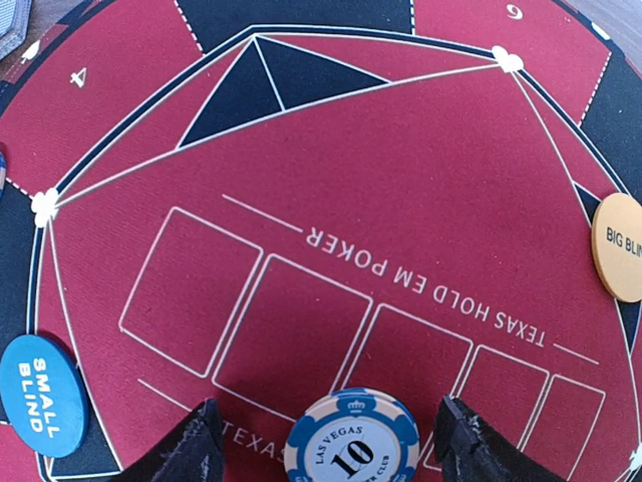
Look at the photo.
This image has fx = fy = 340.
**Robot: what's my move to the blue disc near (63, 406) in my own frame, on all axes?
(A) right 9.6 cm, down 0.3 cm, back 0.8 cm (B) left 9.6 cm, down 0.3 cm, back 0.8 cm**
(B) left 9.6 cm, down 0.3 cm, back 0.8 cm

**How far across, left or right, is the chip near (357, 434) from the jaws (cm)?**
right 0.7 cm

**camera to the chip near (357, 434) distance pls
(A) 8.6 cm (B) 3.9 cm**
(A) 8.6 cm

